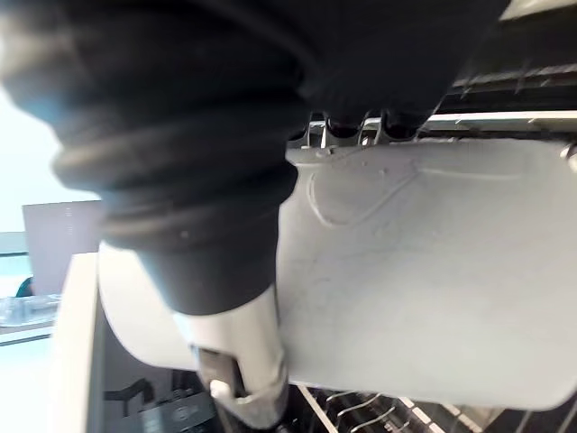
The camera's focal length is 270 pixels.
1. How far would I have to move to get from the cutting board seen at (434,290) to the spot at (189,280) in a straight line? A rough figure will do.
7 cm
2. camera to the spot at (479,59) distance pls
A rough figure will do.
15 cm
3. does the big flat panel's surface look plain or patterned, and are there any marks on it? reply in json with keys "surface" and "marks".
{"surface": "plain", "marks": "faint curved lines and small droplet-like spots"}
4. depth from camera for the spot at (189,280)
A rough figure will do.
6 cm
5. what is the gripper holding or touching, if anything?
it seems to be gripping a flat, pale grey board with rounded corners.
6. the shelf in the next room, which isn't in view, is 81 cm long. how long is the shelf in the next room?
81 cm
7. Find the distance between the cutting board seen at (434,290) and the camera. A rough figure will do.
8 cm
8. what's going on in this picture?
a close-up wrist view shows a black and silver robot gripper up against a flat, pale grey board with rounded corners, with a wire rack underneath.
